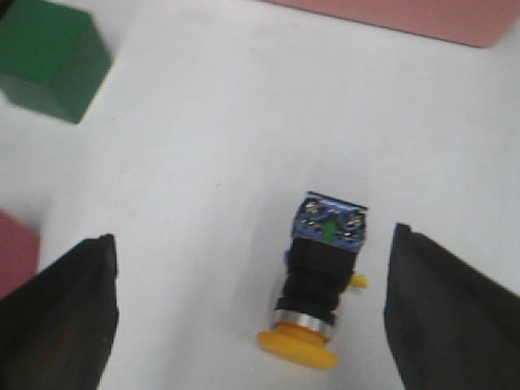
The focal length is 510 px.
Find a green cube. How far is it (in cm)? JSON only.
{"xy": [45, 56], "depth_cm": 28.4}
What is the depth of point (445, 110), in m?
0.31
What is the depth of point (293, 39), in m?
0.34
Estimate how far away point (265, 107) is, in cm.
31.9
